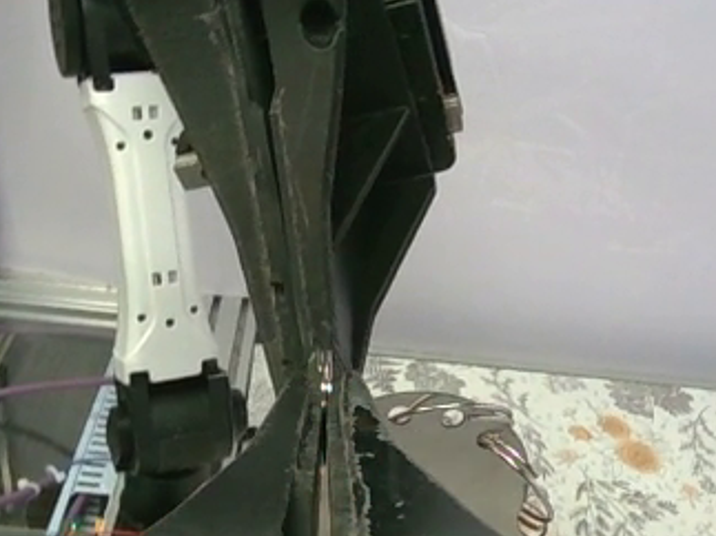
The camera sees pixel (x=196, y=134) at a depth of 7.2 in.
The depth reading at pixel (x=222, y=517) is 3.4 in.
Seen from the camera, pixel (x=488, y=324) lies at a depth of 37.0 in.
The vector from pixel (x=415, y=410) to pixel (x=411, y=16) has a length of 24.8 in.
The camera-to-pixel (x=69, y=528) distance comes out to 25.1 in.
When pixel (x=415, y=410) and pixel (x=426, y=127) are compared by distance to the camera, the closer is pixel (x=426, y=127).
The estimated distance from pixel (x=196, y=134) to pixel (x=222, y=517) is 4.5 in.
